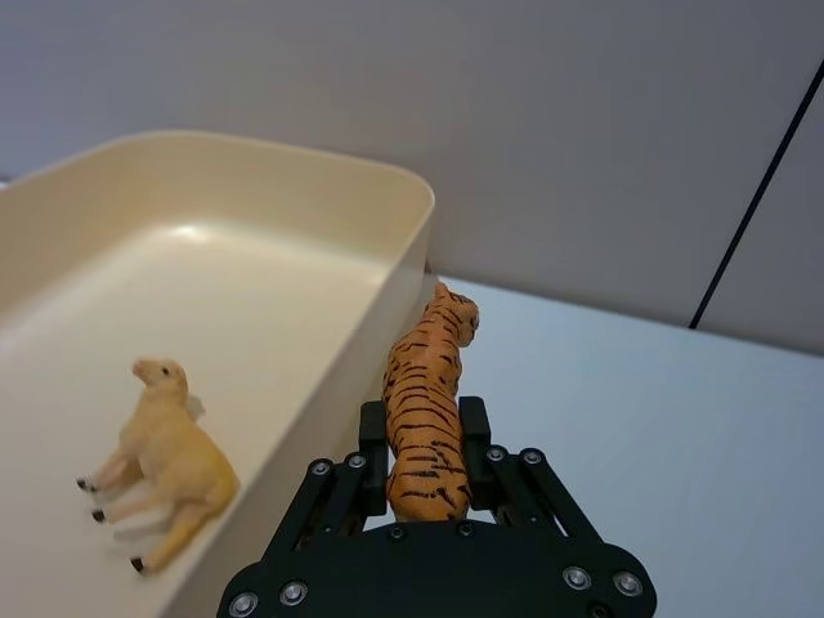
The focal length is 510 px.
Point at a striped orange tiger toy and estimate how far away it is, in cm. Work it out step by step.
Position in the image: (425, 386)
Opposite edges: (382, 400), (457, 404)
Size in the image = sqrt((457 - 382)^2 + (404 - 400)^2) = 75 px
True size ≈ 2.3 cm
Distance from the camera = focal length * true size / size in the image = 510 * 2.3 / 75 = 15.6 cm
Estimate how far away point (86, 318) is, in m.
0.330
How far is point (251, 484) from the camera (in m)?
0.159
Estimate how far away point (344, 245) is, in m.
0.384
